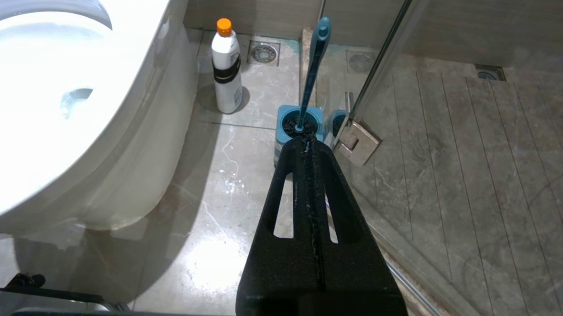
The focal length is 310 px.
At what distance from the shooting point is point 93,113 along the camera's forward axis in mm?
387

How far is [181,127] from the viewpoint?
813mm

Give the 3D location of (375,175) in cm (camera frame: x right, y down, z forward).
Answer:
(16.6, 3.1, 55.0)

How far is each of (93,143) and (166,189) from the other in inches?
15.19

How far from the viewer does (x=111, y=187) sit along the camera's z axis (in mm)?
497

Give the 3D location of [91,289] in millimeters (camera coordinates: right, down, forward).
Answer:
(-412, 286, 648)

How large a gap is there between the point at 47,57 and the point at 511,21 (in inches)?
28.09

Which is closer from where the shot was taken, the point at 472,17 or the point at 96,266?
the point at 472,17

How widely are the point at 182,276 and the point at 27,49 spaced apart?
0.54 metres

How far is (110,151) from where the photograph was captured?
16.31 inches

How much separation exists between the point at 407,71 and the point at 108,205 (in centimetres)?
52.9

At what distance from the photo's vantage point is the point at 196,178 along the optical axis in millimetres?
782

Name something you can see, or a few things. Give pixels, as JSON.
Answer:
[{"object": "toilet brush", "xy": [312, 61]}]

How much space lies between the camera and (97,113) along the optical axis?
0.39m

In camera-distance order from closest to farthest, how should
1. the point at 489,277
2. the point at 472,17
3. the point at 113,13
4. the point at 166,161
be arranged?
the point at 472,17 < the point at 113,13 < the point at 489,277 < the point at 166,161

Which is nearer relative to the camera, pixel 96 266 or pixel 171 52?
pixel 171 52

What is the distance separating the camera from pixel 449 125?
37.4 cm

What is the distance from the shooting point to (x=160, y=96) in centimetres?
60.8
